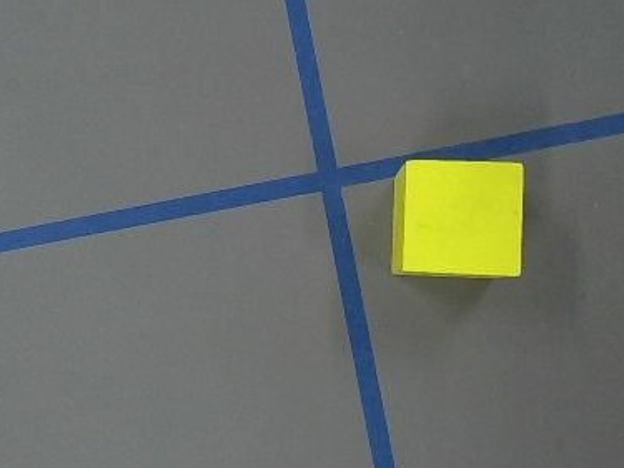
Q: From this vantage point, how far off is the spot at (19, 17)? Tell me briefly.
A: Close to 39.2 cm.
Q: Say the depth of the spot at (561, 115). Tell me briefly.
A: 39.0 cm.
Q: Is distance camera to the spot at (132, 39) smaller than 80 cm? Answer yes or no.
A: Yes
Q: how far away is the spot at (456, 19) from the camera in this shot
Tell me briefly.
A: Maybe 39.3 cm.
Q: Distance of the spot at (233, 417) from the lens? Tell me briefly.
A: 38.1 cm.
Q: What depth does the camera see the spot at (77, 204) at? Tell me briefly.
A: 38.6 cm.
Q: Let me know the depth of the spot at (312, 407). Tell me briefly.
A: Close to 38.1 cm.
